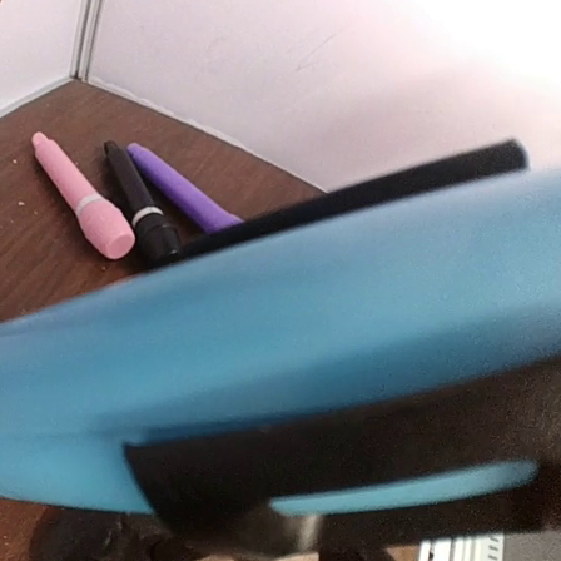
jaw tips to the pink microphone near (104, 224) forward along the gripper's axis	340 millimetres.
